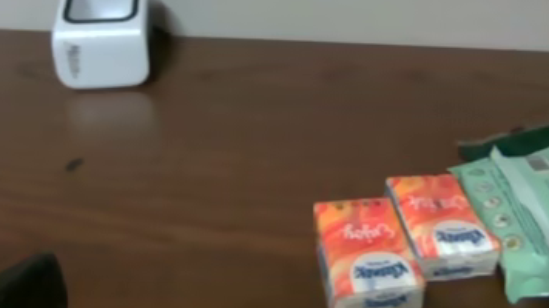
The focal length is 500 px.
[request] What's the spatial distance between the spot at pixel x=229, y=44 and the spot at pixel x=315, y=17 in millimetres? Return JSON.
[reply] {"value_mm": 111}
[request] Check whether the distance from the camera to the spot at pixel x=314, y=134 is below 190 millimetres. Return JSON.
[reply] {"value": false}
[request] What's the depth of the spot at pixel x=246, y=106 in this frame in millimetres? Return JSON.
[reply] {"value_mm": 484}
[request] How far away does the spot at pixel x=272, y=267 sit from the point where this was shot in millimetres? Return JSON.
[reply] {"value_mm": 324}
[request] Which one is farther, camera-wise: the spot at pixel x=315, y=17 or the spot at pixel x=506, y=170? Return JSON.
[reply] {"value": "spot at pixel x=315, y=17"}
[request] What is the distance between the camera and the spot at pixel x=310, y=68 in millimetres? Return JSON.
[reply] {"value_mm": 553}
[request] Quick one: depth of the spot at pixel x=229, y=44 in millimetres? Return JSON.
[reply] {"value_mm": 611}
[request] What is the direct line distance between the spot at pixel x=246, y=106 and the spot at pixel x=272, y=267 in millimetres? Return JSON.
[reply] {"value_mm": 200}
